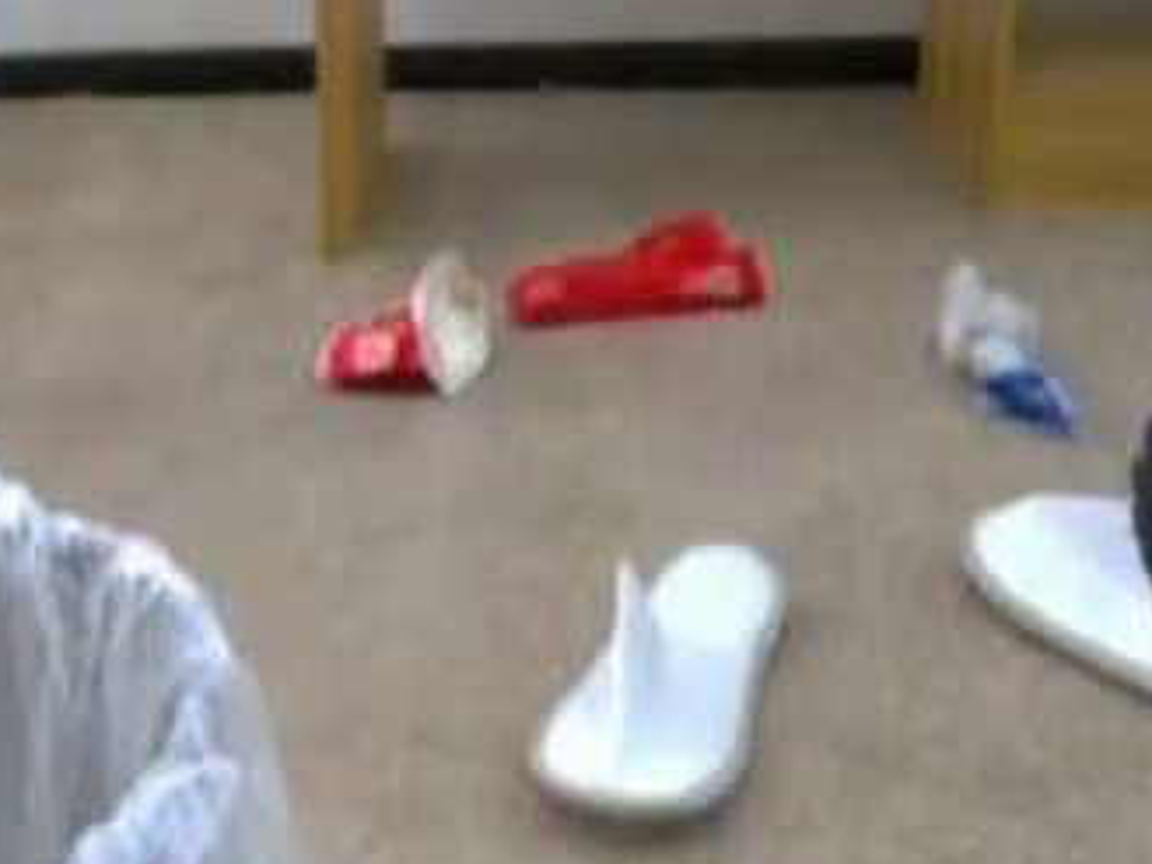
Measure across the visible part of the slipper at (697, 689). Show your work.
Physical size ~ 8.7 cm
Opposite edges: (598, 656), (754, 708)
Apparent size = sqrt((754 - 598)**2 + (708 - 656)**2) = 164 px
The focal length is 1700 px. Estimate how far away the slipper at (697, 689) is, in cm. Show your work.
Depth = focal length * physical size / apparent size = 1700 * 8.7 / 164 = 90.2 cm
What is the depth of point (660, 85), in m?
2.19
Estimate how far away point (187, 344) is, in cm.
147.7
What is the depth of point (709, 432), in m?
1.29
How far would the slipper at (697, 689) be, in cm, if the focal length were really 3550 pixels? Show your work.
Depth = focal length * physical size / apparent size = 3550 * 8.7 / 164 = 188.3 cm
